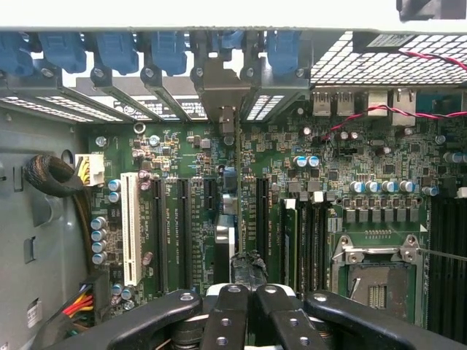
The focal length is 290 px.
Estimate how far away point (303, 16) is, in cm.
7.6
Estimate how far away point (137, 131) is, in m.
0.224
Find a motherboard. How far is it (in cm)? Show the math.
Position in the image: (330, 205)
Opposite edges: (92, 204), (430, 215)
Size in pixels = √((430 − 92)² + (215 − 204)²) = 338 px
Actual size ≈ 27.4 cm
Distance = focal length × actual size ÷ size in pixels = 290 × 27.4 ÷ 338 = 23.5 cm
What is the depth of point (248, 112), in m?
0.181
